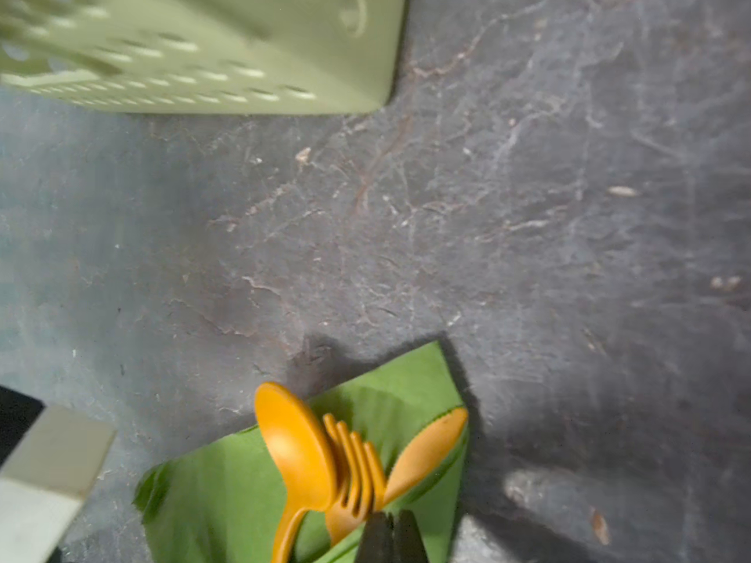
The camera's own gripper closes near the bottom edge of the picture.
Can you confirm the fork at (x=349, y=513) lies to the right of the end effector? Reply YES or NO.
NO

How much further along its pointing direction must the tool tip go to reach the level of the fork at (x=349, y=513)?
0.7 in

